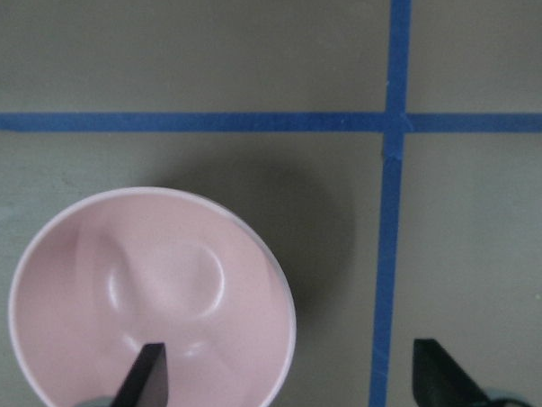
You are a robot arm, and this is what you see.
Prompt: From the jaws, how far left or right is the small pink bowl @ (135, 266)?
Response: Maybe 3.1 inches to the left.

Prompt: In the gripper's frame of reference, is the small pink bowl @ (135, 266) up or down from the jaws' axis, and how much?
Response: A correction of 0.6 inches up.

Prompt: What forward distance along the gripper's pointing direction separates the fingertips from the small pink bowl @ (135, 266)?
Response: Something like 2.7 inches.

